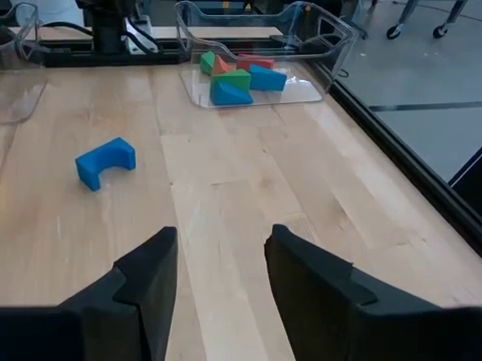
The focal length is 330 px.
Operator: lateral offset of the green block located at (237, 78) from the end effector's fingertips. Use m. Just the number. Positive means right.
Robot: +0.056
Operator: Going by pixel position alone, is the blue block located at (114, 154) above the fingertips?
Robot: yep
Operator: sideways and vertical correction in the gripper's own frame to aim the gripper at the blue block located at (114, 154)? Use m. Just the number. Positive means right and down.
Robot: (-0.102, +0.047)
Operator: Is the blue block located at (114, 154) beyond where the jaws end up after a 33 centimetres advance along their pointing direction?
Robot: nope
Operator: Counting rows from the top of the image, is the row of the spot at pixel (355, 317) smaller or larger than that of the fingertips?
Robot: larger
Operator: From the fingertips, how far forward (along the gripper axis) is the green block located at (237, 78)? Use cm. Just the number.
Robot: 43.9
